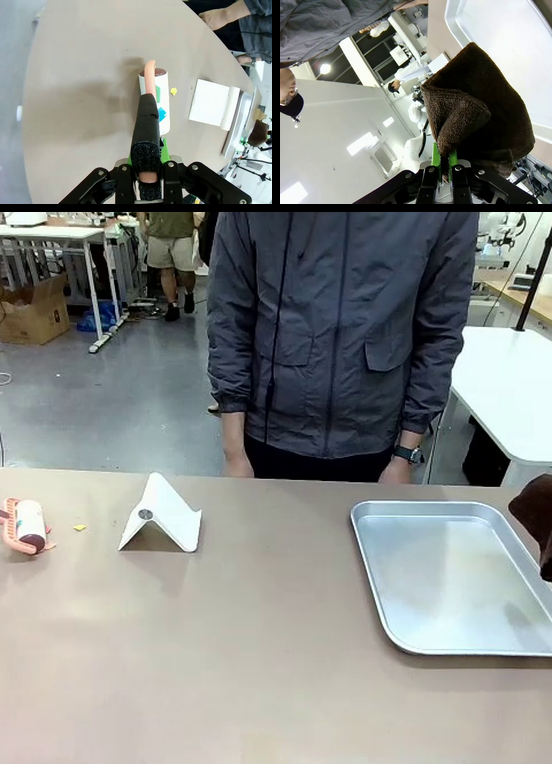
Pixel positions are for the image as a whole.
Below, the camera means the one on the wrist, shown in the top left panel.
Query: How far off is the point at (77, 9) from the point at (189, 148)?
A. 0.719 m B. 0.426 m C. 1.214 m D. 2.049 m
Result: B
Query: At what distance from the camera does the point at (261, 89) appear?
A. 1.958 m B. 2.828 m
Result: B
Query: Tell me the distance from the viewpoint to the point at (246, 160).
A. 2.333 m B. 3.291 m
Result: A
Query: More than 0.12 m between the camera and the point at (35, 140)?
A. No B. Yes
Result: B
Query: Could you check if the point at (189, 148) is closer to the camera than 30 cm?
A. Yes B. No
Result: B
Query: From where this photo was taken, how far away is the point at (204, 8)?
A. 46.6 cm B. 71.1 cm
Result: A
